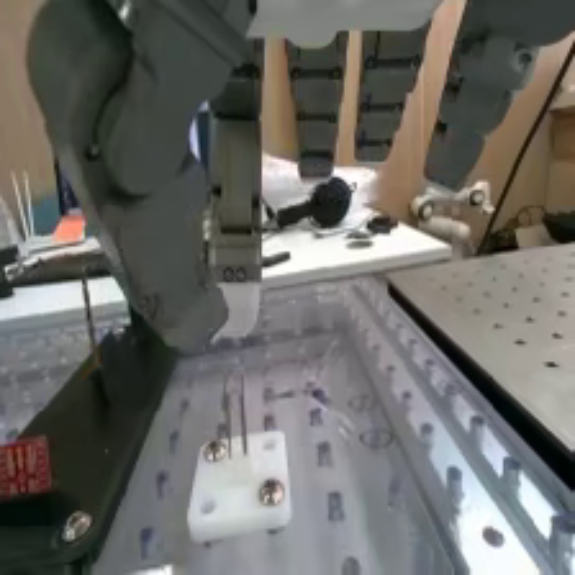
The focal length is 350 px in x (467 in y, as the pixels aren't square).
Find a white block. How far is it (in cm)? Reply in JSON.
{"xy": [222, 509], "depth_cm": 13.4}
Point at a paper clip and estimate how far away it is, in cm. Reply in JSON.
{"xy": [245, 417], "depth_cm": 18.1}
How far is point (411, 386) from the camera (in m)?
0.197
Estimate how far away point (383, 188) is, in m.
2.547
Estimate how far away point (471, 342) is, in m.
0.233
